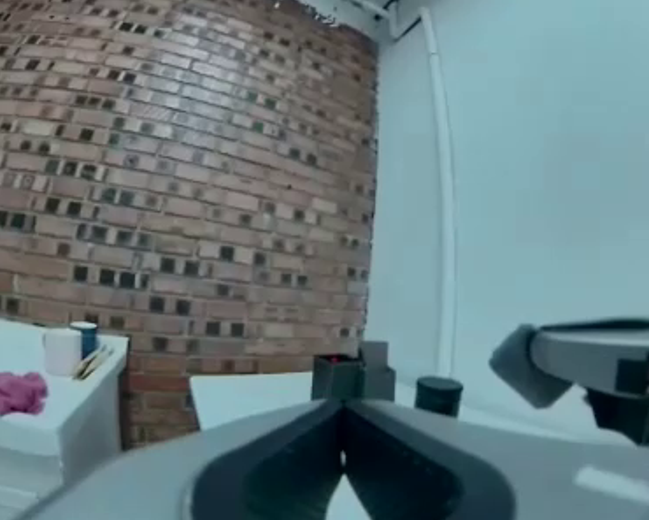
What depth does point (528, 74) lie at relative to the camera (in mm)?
555

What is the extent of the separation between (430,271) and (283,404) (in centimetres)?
57.9

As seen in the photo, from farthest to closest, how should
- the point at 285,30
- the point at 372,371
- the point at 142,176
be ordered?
the point at 285,30 → the point at 142,176 → the point at 372,371

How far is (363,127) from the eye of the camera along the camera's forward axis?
44.11 inches

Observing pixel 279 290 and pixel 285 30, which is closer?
pixel 279 290

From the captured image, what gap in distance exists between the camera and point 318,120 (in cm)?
100.7

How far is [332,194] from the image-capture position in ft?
3.313

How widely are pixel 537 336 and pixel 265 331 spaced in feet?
2.620

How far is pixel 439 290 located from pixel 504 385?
325 millimetres

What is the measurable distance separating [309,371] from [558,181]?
37.08 inches

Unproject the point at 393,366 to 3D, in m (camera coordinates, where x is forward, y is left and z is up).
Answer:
(0.856, -0.239, -0.367)

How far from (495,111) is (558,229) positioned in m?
0.413

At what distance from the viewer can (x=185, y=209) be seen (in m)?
0.751

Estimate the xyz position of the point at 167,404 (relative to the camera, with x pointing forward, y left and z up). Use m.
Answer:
(0.669, 0.476, -0.432)

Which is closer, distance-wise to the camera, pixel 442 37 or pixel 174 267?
pixel 174 267

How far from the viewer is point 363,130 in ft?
3.669

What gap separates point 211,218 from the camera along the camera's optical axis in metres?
0.787

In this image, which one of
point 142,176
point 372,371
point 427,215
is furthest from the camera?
point 427,215

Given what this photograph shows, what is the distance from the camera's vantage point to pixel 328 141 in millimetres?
1022

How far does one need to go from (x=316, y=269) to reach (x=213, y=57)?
2.921ft

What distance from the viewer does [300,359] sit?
2.921 feet

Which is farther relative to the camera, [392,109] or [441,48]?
[392,109]

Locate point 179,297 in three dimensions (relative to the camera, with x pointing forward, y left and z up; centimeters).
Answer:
(72.4, 42.9, -10.9)
